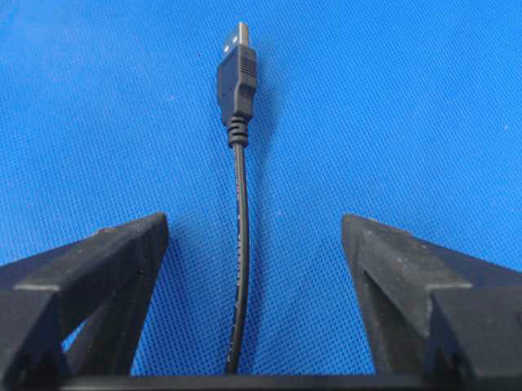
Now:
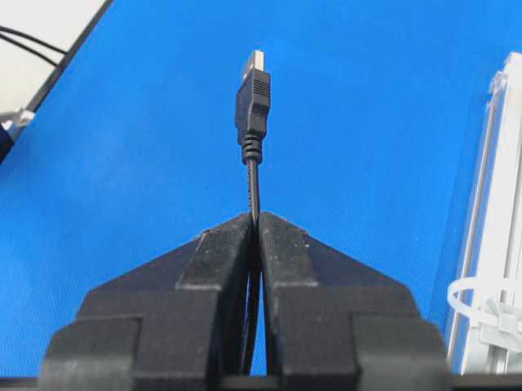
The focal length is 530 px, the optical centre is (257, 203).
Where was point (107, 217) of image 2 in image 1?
[42, 87]
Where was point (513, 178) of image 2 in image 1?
out of view
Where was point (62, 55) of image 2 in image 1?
out of view
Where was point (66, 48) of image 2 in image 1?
out of view
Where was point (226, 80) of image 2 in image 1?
out of view
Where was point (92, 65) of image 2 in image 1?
out of view
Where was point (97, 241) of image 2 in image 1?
[27, 120]
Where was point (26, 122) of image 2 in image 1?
out of view
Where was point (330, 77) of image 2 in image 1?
out of view
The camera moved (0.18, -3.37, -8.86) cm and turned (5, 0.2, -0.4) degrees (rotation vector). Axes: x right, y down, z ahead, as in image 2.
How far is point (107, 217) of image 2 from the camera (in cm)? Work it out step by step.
In image 1: (42, 87)
Lens distortion: small
Without the rotation = (42, 87) rotated by (-5, -0.2, 0.4) degrees = (44, 133)
Shift in y = 133 - 217 = -84 px
Pixels from centre = 133 - 203 = -70 px
Depth = (focal length * move down - pixels from centre * move ahead) / shift = (530 * (-3.37) - (-70) * (-8.86)) / (-84) = (-1786.1 - 620.2) / (-84) = -2406.3 / (-84) = 28.6 cm
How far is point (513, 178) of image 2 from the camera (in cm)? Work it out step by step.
In image 1: out of view, so can't triangulate
Depth: about 28.0 cm
